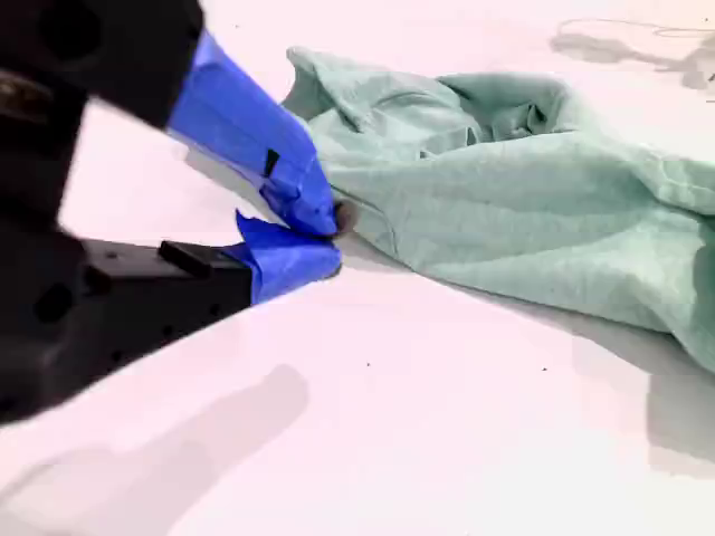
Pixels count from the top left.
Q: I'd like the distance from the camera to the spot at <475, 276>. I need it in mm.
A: Approx. 164 millimeters.
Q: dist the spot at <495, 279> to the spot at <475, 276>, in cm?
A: Approx. 0.7 centimeters.
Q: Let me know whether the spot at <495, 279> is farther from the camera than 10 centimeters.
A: Yes.
